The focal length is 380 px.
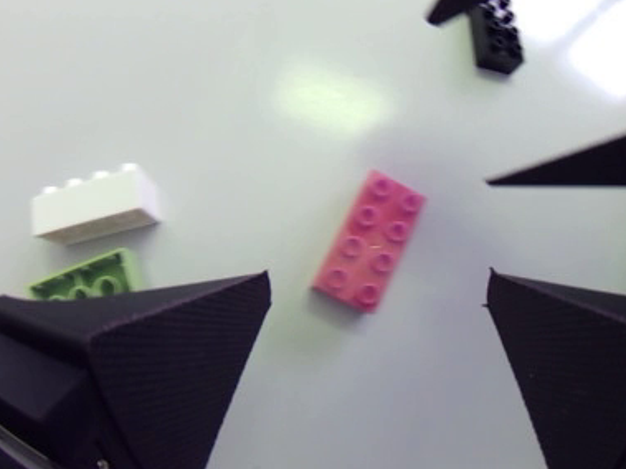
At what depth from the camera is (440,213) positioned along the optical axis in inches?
7.74

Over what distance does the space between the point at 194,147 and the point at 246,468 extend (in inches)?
6.65

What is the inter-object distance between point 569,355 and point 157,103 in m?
0.215

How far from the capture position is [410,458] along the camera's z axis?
17.5 centimetres

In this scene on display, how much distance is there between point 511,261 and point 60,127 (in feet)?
0.918

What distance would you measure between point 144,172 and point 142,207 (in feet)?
0.126

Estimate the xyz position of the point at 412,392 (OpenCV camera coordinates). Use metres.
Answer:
(0.048, 0.084, 0.180)

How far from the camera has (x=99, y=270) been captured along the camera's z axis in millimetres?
157

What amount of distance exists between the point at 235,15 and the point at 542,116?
21.9 centimetres

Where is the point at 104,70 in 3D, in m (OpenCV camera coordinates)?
(-0.133, -0.094, 0.190)

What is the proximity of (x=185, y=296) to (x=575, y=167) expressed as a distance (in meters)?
0.113

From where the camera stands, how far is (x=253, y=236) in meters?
0.185

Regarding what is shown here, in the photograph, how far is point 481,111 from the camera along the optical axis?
210mm

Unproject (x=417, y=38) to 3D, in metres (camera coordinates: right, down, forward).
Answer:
(0.065, -0.127, 0.214)

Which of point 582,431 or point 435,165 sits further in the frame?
point 435,165

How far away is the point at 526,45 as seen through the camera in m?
0.224

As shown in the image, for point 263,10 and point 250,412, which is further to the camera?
point 263,10

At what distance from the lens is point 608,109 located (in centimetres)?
22.5

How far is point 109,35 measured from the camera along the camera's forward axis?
7.63 inches

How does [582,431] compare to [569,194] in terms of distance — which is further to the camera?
[569,194]

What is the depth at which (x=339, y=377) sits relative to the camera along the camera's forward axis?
0.587 feet

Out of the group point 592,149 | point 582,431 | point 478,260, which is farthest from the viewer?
point 478,260

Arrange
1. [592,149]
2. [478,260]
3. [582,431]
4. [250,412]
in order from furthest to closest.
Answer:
1. [478,260]
2. [250,412]
3. [592,149]
4. [582,431]
